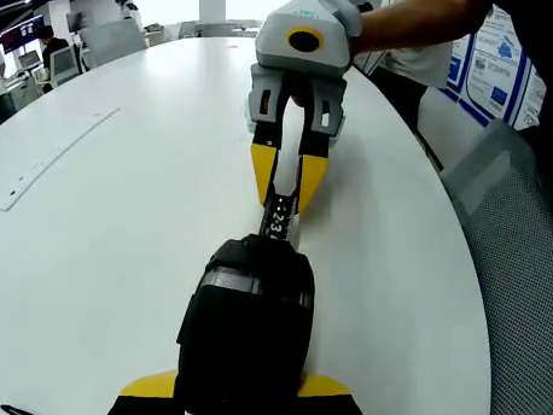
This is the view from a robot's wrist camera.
please estimate depth for point 190,255
Tell me briefly.
In camera coordinates, point 190,255 has a depth of 0.192 m.
Which sits in front relative to the camera, point 48,335 or point 267,57? Use a full sentence.
Between point 48,335 and point 267,57, the lens is nearest to point 48,335.
does point 100,76 sit closer to the lens than point 358,375 does
Reply YES or NO.
NO
Point 273,106 — depth? Tell me briefly.
The camera depth at point 273,106 is 0.213 m.
Let me know the depth of point 322,208. Use a full sentence.
Seen from the camera, point 322,208 lies at a depth of 0.252 m.
Give me the direct distance from point 358,375 to point 100,76. Use a full sentence.
The vector from point 358,375 to point 100,76 has a length of 1.059 m.
